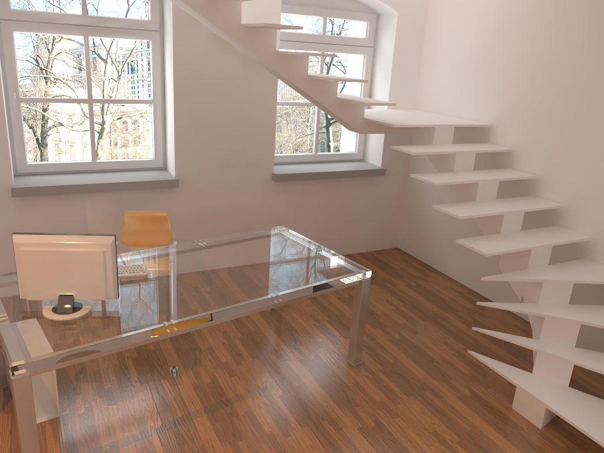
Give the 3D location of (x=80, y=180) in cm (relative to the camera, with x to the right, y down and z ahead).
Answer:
(-189, -39, 447)

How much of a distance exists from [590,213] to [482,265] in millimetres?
1251

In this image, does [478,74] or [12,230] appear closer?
[12,230]

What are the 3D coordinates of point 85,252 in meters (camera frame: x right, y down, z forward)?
(-1.15, 0.14, 2.76)

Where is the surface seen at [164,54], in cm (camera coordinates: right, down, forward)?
(-123, -155, 471)

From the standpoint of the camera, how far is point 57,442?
293 cm

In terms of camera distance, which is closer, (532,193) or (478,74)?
(532,193)

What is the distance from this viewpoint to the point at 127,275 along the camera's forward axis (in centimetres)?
327

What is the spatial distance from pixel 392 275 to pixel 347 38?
99.7 inches

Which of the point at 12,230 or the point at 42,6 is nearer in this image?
the point at 12,230

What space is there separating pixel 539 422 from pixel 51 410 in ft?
9.85

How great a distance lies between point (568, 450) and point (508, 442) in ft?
1.14

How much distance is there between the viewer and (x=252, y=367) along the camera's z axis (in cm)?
374

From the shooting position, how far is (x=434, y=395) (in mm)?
3562

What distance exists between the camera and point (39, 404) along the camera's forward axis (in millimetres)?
3063

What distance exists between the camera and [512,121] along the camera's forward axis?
4640mm

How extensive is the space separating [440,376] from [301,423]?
1.16m

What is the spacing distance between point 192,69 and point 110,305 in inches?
96.0

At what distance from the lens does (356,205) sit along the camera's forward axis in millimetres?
5827

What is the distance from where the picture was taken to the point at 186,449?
2943 millimetres

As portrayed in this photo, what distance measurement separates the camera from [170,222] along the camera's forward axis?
4907 millimetres

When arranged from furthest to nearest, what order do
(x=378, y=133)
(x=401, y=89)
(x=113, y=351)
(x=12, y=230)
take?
(x=401, y=89) > (x=378, y=133) > (x=12, y=230) > (x=113, y=351)

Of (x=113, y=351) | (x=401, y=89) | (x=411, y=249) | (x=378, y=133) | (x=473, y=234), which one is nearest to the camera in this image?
(x=113, y=351)
